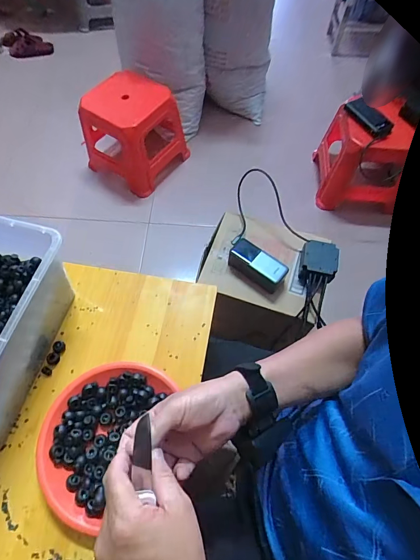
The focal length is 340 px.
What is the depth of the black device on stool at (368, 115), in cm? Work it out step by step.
Edges: (349, 100), (387, 136)
Real span across the line of sight ~ 15.5 cm
Span in the image = sqrt((387 - 349)**2 + (136 - 100)**2) = 52 px
Distance = focal length * real span / span in the image = 340 * 15.5 / 52 = 101.3 cm
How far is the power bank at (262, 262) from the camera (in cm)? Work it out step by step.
Edges: (231, 247), (282, 283)
Real span across the line of sight ~ 14.3 cm
Span in the image = sqrt((282 - 231)**2 + (283 - 247)**2) = 62 px
Distance = focal length * real span / span in the image = 340 * 14.3 / 62 = 78.4 cm
